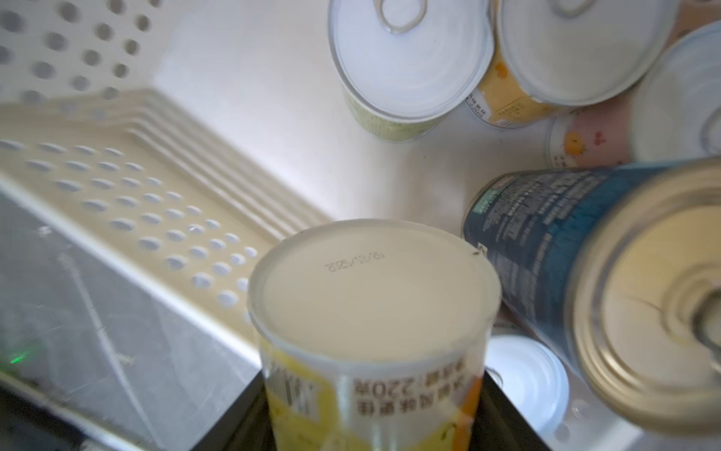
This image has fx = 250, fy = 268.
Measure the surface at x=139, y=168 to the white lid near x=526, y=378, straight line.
25.8 cm

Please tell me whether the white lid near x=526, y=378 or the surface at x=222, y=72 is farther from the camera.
the surface at x=222, y=72

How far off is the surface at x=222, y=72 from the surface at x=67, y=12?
7.0 cm

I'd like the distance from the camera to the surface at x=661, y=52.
11.4 cm

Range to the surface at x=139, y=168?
16.3 cm

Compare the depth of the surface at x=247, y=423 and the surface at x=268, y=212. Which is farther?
the surface at x=268, y=212

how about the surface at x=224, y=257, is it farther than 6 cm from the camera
yes

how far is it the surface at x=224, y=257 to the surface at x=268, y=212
5.3 cm

